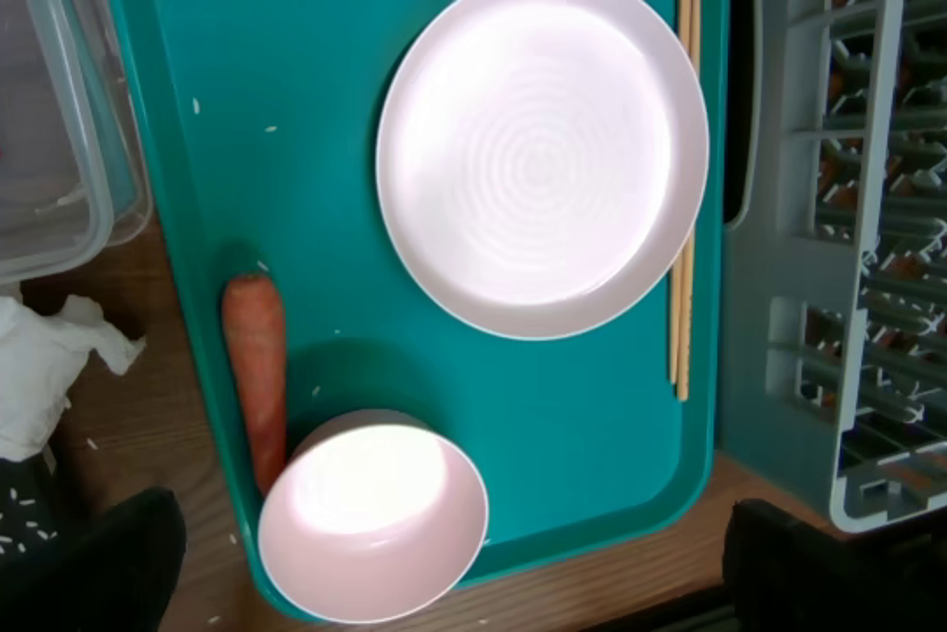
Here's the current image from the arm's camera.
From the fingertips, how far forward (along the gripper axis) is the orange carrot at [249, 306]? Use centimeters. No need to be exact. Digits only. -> 17
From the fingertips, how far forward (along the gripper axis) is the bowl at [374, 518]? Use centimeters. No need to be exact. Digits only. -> 18
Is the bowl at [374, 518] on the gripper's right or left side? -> left
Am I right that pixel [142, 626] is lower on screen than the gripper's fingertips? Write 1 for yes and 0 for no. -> 1
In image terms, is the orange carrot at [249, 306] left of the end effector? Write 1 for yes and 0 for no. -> 1
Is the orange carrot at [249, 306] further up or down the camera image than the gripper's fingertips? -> up
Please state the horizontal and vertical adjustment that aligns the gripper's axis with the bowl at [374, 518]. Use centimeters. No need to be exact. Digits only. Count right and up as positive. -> -5, -18
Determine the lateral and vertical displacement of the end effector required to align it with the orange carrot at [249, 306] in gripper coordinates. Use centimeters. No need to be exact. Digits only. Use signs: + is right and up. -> -10, -4
